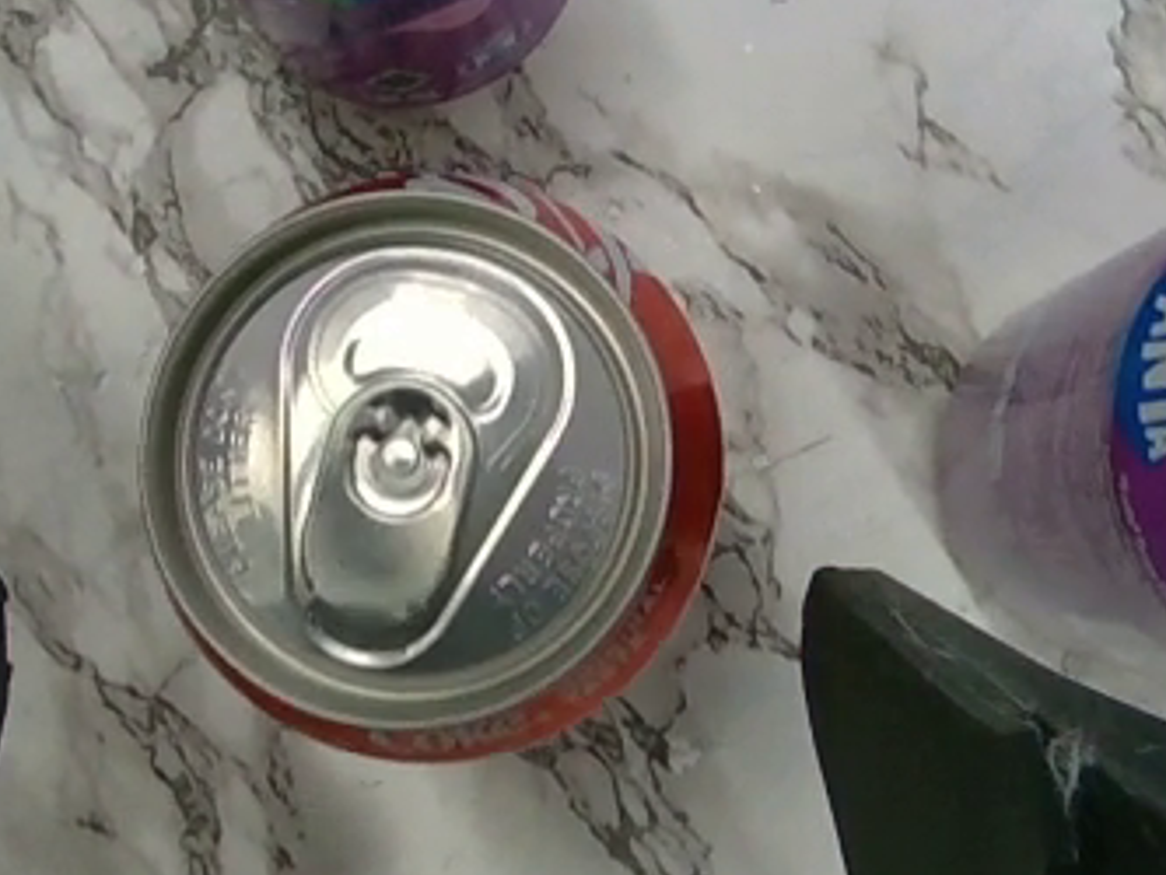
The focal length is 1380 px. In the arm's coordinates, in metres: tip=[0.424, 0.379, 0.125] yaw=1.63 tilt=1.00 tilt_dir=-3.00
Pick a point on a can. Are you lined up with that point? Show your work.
Can: pixel (435, 460)
Spot straight below the gripper: (405, 592)
Offset right in the picture ~ 0.005 m
Offset up in the picture ~ 0.013 m
Picture right, in the arm's axes = (cos(yaw), sin(yaw)) = (cos(1.63), sin(1.63)) = (-0.059, 0.998)
Picture up, in the arm's axes = (-sin(yaw), cos(yaw)) = (-0.998, -0.059)
Move = offset right * picture right + offset up * picture up = 0.005 * (-0.059, 0.998) + 0.013 * (-0.998, -0.059) = (-0.013, 0.004) m
New position = tip + move = (0.424, 0.379) + (-0.013, 0.004) = (0.411, 0.383) m
Length of the move = sqrt((-0.013)**2 + 0.004**2) = 0.014 m
Lined up (within 0.02 m)? 0.014 < 0.02, so yes
